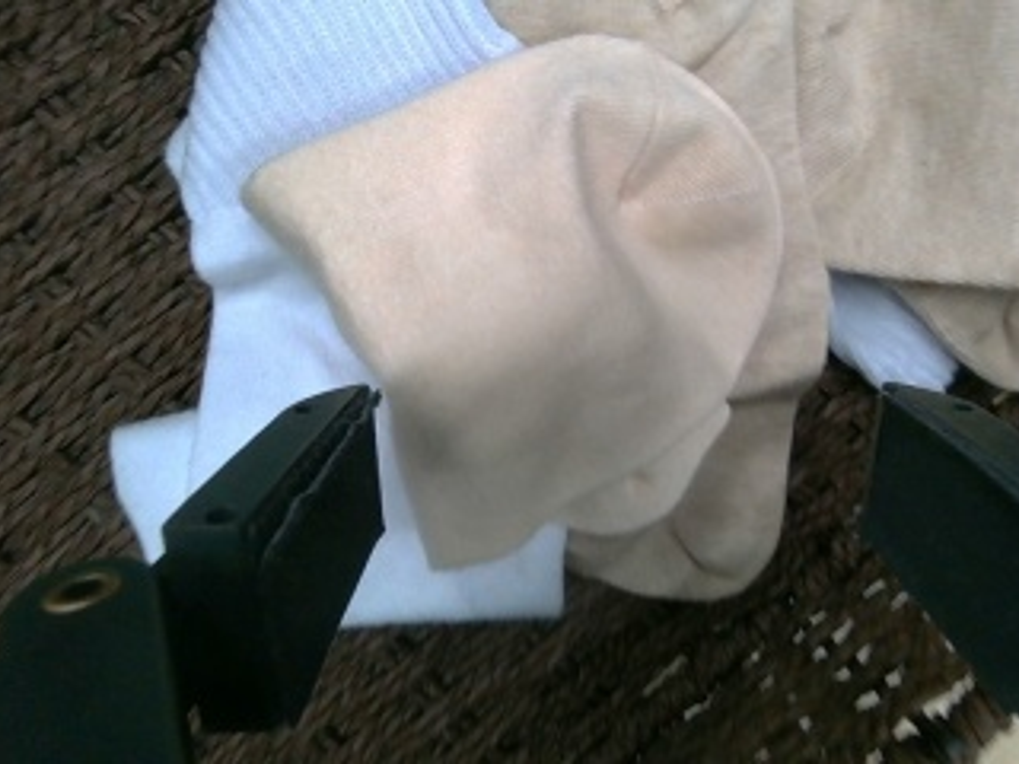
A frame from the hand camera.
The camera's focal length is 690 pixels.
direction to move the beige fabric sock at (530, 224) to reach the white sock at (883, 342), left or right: right
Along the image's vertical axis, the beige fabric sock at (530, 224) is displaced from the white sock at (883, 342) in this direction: up.
